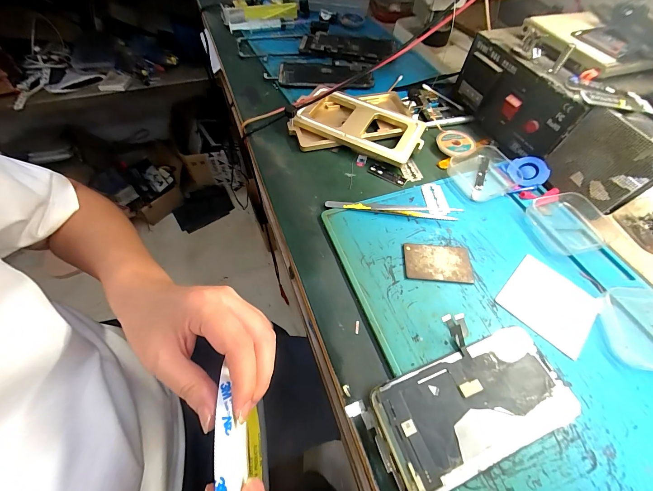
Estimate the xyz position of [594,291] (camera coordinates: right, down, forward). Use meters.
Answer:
(0.236, 0.041, 0.245)

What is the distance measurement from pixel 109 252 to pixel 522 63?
18.01 inches

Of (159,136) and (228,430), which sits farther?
(159,136)

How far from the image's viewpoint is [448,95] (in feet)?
1.33

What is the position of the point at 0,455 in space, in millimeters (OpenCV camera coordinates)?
(-221, 142, 189)

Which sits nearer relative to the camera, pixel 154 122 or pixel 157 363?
pixel 157 363

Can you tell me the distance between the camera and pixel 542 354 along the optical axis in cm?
21.5

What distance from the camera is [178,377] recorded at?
0.19 meters

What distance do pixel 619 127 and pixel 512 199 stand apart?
9.6 cm

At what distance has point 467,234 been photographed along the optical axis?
27.4cm

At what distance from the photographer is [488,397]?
0.20 m

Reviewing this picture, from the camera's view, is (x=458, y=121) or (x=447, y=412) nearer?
(x=447, y=412)

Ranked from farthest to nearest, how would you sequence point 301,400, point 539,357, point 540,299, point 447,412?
point 301,400 > point 540,299 > point 539,357 > point 447,412

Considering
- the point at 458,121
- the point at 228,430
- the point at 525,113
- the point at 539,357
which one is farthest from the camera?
the point at 458,121

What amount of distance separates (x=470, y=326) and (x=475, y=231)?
99 millimetres

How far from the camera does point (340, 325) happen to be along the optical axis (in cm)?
22.4

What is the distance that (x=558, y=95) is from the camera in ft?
0.88

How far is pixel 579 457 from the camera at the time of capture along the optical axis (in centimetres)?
18.1

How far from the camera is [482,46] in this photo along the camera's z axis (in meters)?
0.33

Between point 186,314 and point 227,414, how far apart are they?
0.07 m

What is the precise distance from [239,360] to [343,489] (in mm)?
822

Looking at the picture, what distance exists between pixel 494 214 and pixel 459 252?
7.1 cm

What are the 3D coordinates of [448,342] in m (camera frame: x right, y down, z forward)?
(0.096, 0.076, 0.218)
